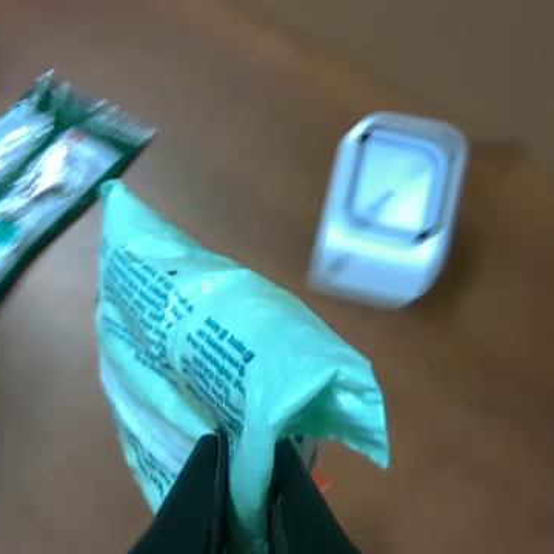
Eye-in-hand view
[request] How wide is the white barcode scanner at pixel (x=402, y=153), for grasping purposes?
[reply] 9.7 cm.
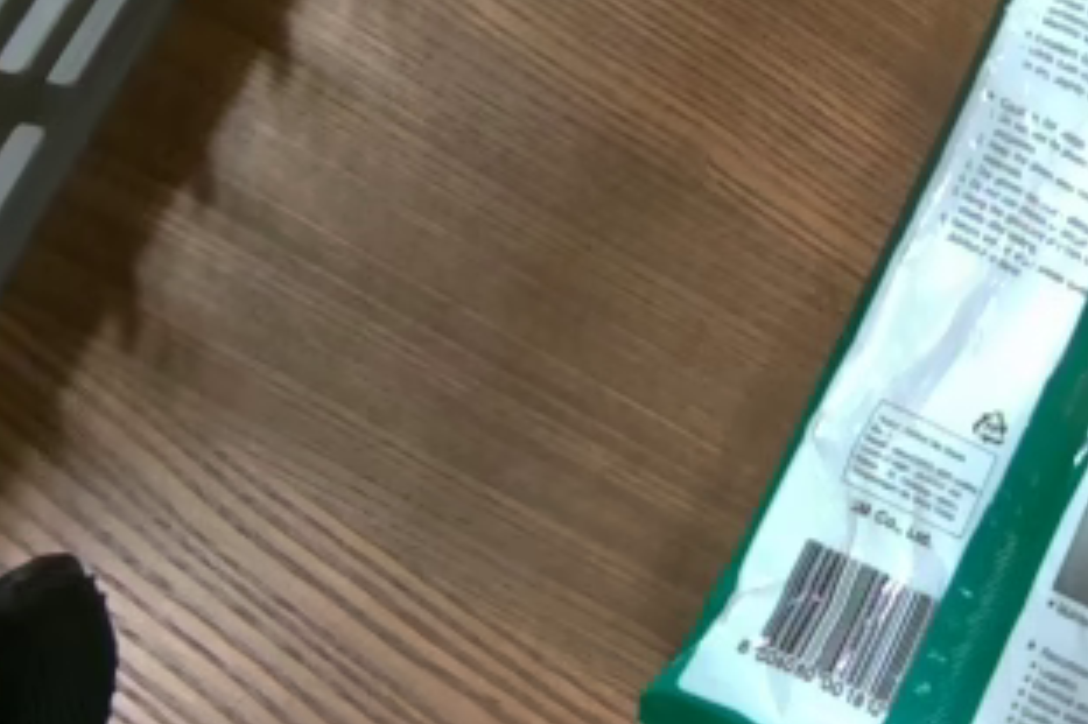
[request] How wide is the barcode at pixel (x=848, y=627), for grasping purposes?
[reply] 3.5 cm.
